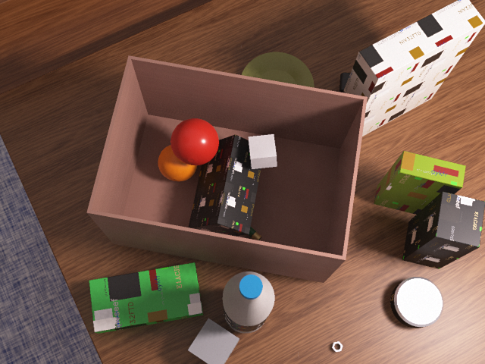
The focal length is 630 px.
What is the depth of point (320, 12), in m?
1.27
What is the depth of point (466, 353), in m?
1.08
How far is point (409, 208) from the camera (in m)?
1.13
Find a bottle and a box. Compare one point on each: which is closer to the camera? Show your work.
Bottle: at (247, 302), depth ~ 84.6 cm
Box: at (226, 190), depth ~ 104.2 cm
Comparison: 84.6 < 104.2
Closer to the camera: bottle
